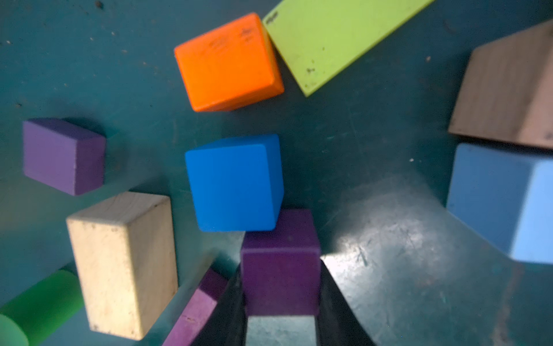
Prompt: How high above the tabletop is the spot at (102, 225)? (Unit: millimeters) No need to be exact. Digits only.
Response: 29

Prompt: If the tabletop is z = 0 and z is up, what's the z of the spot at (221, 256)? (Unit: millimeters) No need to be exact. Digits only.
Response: 0

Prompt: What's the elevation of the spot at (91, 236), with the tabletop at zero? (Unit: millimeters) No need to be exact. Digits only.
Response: 29

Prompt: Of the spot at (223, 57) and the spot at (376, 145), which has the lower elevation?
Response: spot at (376, 145)

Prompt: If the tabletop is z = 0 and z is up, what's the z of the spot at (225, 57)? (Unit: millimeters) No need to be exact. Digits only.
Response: 29

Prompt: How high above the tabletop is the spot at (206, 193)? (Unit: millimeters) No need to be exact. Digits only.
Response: 30

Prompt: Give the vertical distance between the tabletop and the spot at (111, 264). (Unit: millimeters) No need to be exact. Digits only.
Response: 28

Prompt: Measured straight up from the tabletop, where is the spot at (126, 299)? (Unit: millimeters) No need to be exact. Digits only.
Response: 28

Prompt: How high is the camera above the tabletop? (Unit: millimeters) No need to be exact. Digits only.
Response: 90

